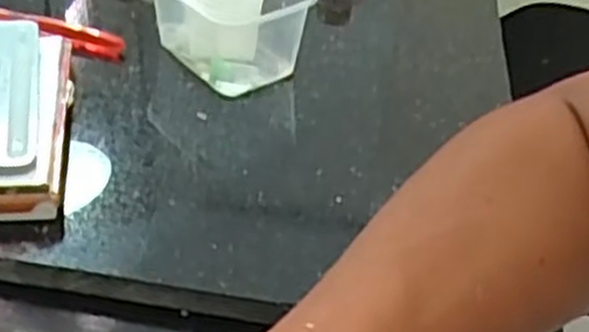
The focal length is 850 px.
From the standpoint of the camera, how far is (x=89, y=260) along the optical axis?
41.6 cm

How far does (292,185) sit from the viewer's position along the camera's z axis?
1.562 ft

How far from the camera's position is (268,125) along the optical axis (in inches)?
20.23

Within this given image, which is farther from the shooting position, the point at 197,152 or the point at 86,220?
the point at 197,152

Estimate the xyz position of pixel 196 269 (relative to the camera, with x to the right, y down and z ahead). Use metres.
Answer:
(-0.048, 0.051, 0.418)

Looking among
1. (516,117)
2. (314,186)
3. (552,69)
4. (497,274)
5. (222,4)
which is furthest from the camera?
(552,69)

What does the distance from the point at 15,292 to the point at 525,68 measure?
1.030m

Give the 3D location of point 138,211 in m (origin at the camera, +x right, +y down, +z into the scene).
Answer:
(-0.083, 0.024, 0.447)

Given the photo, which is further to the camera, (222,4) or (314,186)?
(222,4)

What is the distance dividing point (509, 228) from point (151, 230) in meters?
0.178

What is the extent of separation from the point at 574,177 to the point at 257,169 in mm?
174

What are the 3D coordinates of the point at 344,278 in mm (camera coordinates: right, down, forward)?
(19, 45, 344)

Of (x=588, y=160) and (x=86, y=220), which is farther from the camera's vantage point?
(x=86, y=220)

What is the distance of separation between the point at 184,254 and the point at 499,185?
15.5 cm

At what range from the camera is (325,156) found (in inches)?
19.48

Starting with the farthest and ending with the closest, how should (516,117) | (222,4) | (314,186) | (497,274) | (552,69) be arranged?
(552,69), (222,4), (314,186), (516,117), (497,274)

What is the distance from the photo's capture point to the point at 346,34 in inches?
23.86

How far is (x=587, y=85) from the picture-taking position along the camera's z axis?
0.423 meters

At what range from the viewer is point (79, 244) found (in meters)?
0.426

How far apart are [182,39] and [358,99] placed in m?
0.123

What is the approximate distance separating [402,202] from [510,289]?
0.192ft

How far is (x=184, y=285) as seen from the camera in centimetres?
41.1

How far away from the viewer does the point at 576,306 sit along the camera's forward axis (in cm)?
38.3
